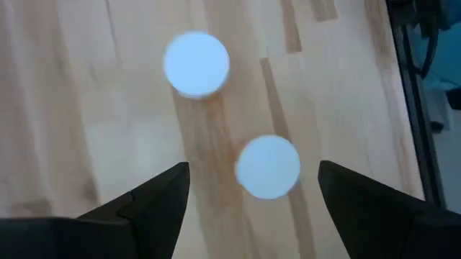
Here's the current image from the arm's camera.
Would a ruler show the white cap at (196, 58) as wider than 0.11 meters? Write 1 for yes and 0 for no.
0
